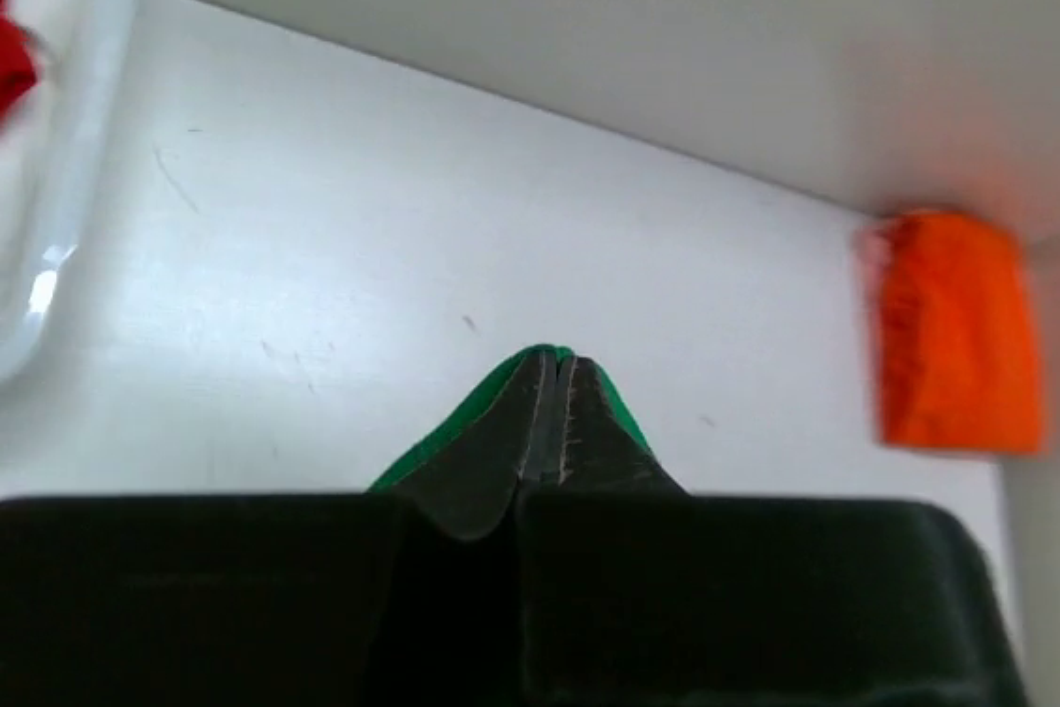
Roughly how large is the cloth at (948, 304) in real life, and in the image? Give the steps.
Physical size ≈ 23.1 cm
Edges: (937, 211), (966, 448)
Apparent size = √((966 - 937)² + (448 - 211)²) = 239 px
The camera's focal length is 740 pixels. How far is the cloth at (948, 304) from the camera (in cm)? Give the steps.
Depth = focal length × physical size / apparent size = 740 × 23.1 / 239 = 71.5 cm
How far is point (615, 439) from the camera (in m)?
0.098
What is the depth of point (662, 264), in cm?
59.4
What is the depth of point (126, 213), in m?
0.401
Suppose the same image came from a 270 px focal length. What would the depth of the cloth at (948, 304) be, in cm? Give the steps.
Depth = focal length × physical size / apparent size = 270 × 23.1 / 239 = 26.1 cm
